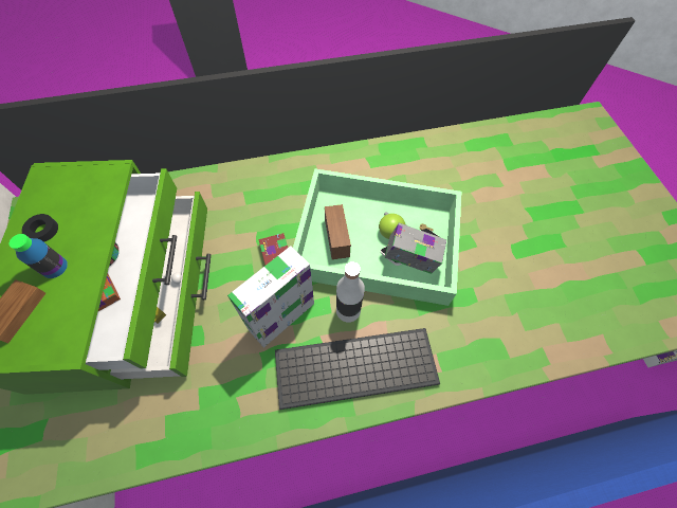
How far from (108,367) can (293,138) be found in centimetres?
82.5

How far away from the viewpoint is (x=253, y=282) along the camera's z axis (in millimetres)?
773

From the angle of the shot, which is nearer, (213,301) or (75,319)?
(75,319)

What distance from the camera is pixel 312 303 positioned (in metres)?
0.971

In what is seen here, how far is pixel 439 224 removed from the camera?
1.095 meters

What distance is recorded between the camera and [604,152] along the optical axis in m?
1.233

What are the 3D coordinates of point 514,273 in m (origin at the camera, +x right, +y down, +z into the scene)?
(0.456, 0.051, 1.031)

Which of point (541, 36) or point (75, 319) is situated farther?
point (541, 36)

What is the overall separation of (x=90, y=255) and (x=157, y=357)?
26.4cm

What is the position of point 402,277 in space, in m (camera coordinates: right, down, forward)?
(0.164, 0.061, 1.017)

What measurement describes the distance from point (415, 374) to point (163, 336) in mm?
585

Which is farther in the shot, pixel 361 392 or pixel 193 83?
pixel 193 83

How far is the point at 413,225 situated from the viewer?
3.584 feet

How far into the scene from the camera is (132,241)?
938 mm

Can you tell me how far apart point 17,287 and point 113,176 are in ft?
1.003

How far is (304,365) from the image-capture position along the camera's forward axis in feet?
2.947

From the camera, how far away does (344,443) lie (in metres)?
1.427

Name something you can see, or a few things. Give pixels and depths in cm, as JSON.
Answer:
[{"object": "box", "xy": [416, 249], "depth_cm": 91.8}, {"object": "block", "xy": [337, 232], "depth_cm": 100.4}, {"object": "bottle", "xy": [38, 256], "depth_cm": 73.4}]
